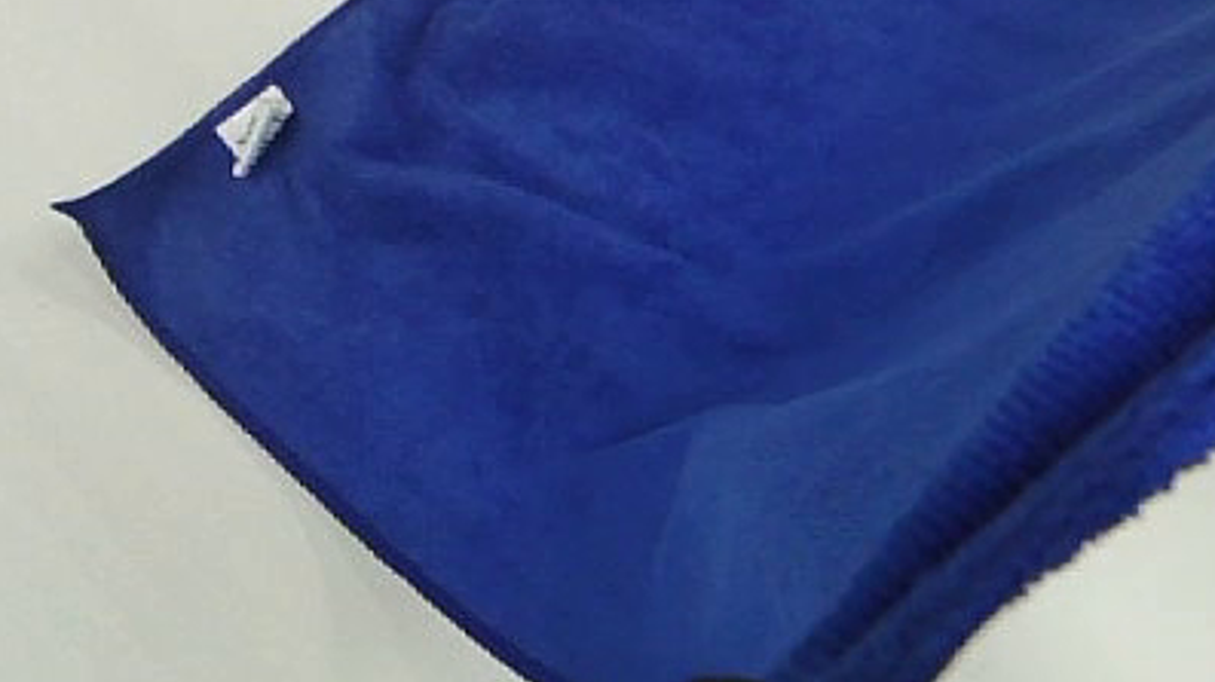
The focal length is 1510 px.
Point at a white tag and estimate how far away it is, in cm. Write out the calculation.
Pixel: (255, 133)
Endpoints: (230, 151), (292, 105)
Apparent size = √((292 - 230)² + (151 - 105)²) = 77 px
Real size ≈ 2.5 cm
Distance from the camera = focal length × real size / apparent size = 1510 × 2.5 / 77 = 49.0 cm
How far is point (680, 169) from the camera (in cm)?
49.6
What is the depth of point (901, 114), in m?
0.497
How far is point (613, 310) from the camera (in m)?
0.477
